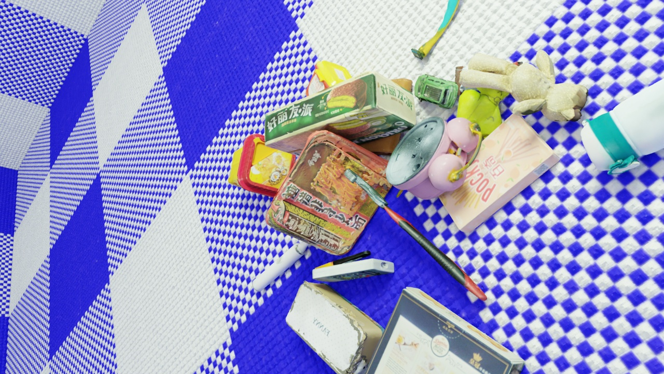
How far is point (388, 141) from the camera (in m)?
0.81
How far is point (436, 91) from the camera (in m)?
0.72
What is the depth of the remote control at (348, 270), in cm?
76.8
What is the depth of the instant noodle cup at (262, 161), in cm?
98.3
